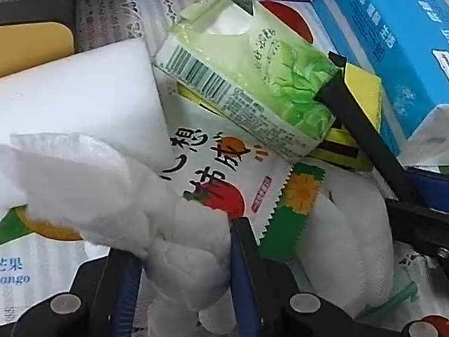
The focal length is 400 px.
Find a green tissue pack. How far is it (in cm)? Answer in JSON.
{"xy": [227, 48], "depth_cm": 15.3}
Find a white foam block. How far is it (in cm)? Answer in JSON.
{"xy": [101, 91], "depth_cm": 13.8}
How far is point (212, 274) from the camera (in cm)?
10.8
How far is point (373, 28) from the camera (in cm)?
21.4
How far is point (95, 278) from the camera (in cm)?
8.8
